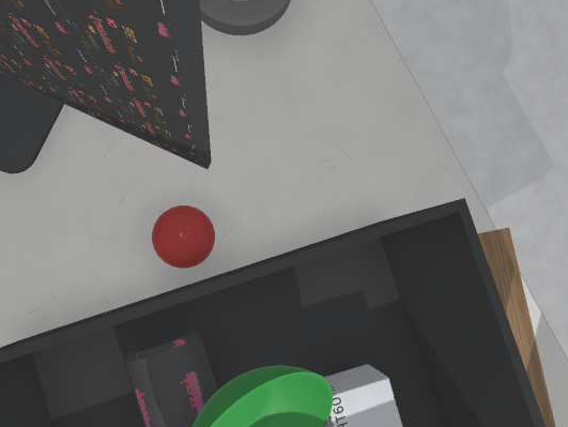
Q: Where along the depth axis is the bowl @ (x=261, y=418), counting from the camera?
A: around 549 mm
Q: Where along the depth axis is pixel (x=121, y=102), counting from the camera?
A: around 406 mm
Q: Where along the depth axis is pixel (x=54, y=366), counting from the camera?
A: around 585 mm
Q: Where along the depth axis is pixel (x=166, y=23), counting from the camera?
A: around 223 mm
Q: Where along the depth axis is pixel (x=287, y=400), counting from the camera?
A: around 545 mm
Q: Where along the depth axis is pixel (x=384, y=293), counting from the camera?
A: around 631 mm
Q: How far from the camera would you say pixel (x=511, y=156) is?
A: around 1654 mm
